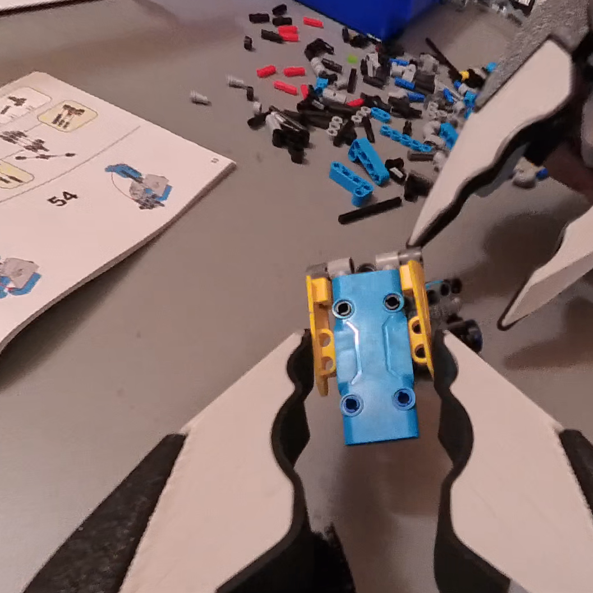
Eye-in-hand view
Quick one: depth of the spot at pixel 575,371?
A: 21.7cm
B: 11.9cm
A: 21.7cm
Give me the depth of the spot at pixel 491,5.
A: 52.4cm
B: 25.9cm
A: 52.4cm
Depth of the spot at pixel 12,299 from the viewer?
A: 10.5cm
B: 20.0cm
B: 20.0cm
